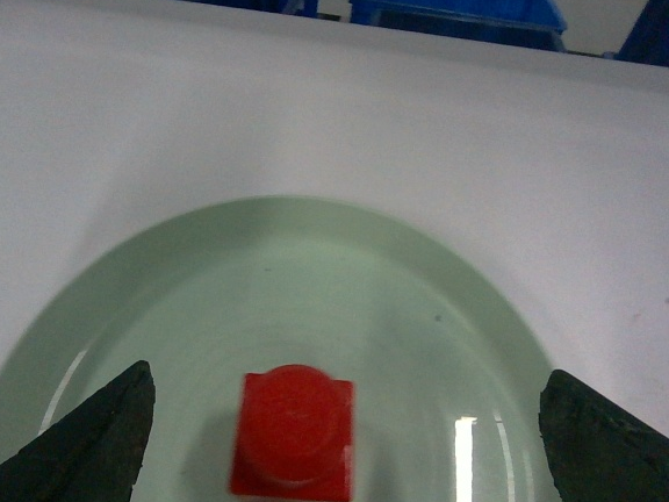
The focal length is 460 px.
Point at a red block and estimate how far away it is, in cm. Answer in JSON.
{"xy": [292, 436], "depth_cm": 9.8}
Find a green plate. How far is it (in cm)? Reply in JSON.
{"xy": [158, 309], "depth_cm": 17.0}
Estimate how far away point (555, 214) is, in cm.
21.0
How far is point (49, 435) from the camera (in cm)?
7.4
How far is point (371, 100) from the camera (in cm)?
25.1
